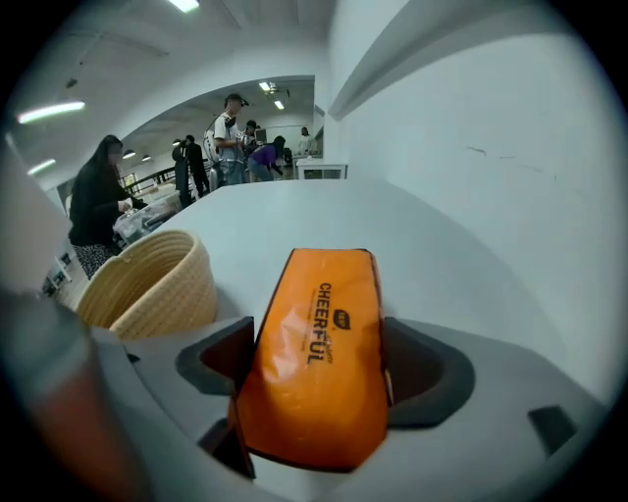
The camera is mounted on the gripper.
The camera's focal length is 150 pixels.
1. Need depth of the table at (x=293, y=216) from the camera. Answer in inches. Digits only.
15.6
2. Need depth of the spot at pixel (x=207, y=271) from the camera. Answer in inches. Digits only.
5.8
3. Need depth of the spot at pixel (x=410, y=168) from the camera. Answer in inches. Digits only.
22.3
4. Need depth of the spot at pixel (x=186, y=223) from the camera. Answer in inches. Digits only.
15.4
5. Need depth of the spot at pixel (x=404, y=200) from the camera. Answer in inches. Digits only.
20.0
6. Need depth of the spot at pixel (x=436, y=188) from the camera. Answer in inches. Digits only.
17.3
